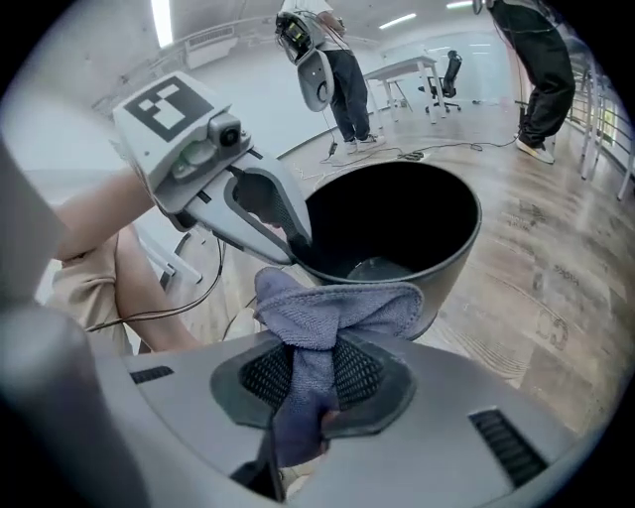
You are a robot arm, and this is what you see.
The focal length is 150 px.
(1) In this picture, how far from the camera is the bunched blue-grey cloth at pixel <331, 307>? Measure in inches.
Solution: It's roughly 3.3 in from the lens.
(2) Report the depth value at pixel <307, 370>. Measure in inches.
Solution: The depth is 3.3 in.
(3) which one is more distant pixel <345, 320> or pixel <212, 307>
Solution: Pixel <212, 307> lies farther out.
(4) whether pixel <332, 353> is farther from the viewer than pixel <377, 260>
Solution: No.
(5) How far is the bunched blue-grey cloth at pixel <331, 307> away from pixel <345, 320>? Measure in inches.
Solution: The distance is about 0.5 in.
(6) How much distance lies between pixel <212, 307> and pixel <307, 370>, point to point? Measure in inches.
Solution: Somewhere around 27.4 in.
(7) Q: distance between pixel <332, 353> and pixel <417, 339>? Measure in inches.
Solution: Roughly 10.2 in.
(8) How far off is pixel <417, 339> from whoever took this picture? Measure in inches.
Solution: Around 9.3 in.
